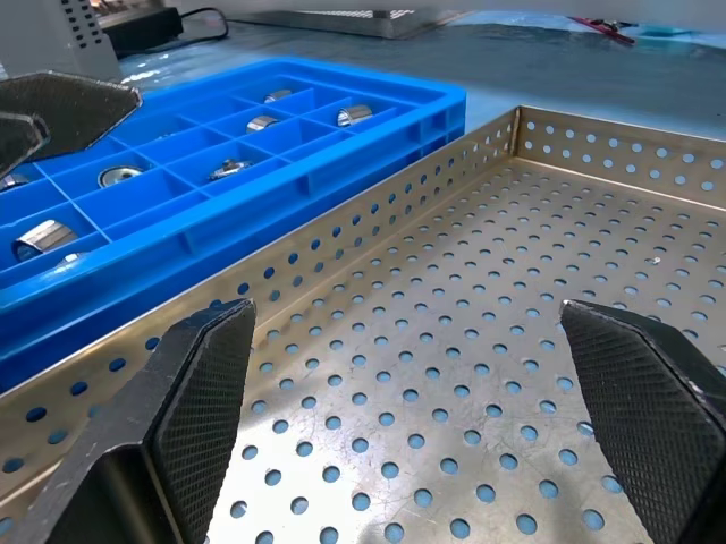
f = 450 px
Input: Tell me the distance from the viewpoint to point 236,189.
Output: 21.2 centimetres.
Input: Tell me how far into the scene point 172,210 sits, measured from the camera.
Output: 25.2 centimetres.
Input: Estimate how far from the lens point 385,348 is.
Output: 20.4 centimetres.
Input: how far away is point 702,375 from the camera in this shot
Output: 6.6 centimetres.
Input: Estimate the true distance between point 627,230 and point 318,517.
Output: 23.2 centimetres.
